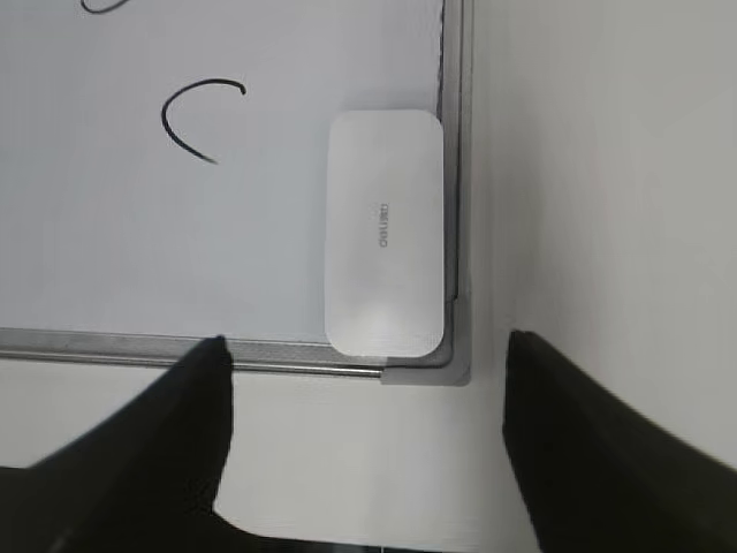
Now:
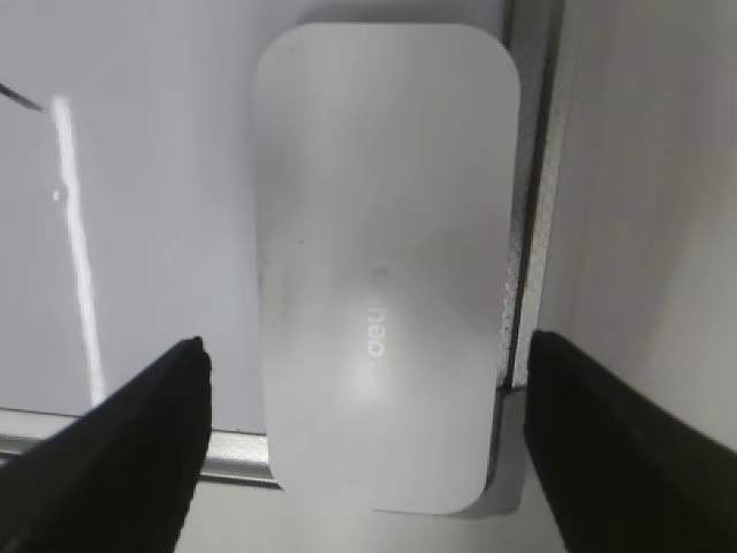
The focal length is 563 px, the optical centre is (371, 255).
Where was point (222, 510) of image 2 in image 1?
[280, 415]
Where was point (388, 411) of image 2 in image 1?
[391, 290]
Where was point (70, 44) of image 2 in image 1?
[236, 132]
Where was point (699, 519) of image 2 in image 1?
on the gripper
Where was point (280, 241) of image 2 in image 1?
[338, 200]
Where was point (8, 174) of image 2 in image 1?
[190, 195]
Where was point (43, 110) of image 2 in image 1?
[217, 163]
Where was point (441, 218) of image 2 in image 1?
[415, 189]
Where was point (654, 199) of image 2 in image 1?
[523, 199]
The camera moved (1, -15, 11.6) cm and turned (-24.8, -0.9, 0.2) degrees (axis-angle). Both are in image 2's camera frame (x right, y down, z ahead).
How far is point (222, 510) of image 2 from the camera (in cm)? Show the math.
Match in image 1: (280, 415)
Lens distortion: small
With the camera's turn undone = (280, 415) rotated by (24.8, 0.9, -0.2) degrees = (292, 167)
Disparity in y = 167 − 510 = -343 px
Pixels from centre = 167 − 255 = -88 px
Depth = (focal length × move down − pixels from centre × move ahead) / disparity = (563 × (-15) − (-88) × 11.6) / (-343) = (-8445 − (-1020.8)) / (-343) = -7424.2 / (-343) = 21.6 cm
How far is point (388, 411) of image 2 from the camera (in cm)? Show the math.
Match in image 1: (391, 290)
Lens distortion: small
With the camera's turn undone = (391, 290) rotated by (24.8, 0.9, -0.2) degrees = (401, 36)
Disparity in y = 36 − 411 = -375 px
Pixels from centre = 36 − 255 = -219 px
Depth = (focal length × move down − pixels from centre × move ahead) / disparity = (563 × (-15) − (-219) × 11.6) / (-375) = (-8445 − (-2540.4)) / (-375) = -5904.6 / (-375) = 15.7 cm
